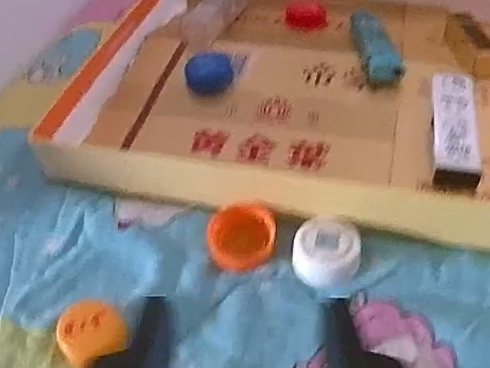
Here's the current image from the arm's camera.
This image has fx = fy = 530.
### In a horizontally flipped copy of this photo, which side of the flat orange cap located at x=91, y=331 would the white cap located at x=327, y=247 be on: left or right?
left

### For a narrow frame that holds only half the photo, left or right, which half should go in so the white cap located at x=327, y=247 is included?
right

### Suppose the flat orange cap located at x=91, y=331 gets towed away from the upturned orange cap located at x=240, y=235. Which side of the flat orange cap located at x=91, y=331 is at the front, right or left?
left

